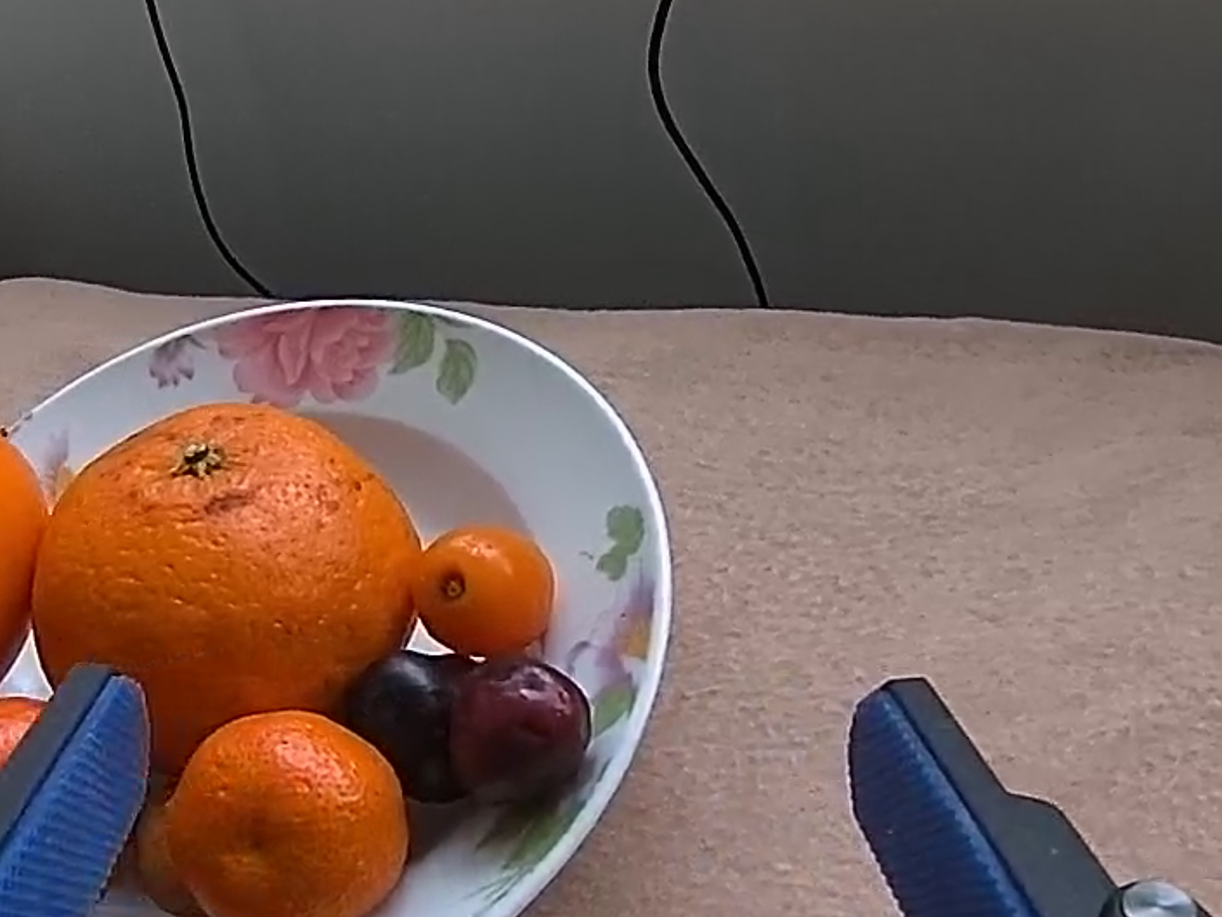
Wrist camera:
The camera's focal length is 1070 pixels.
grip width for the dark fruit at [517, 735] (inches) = 0.8
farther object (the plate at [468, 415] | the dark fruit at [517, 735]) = plate
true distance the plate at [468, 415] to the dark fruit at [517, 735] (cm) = 9.5
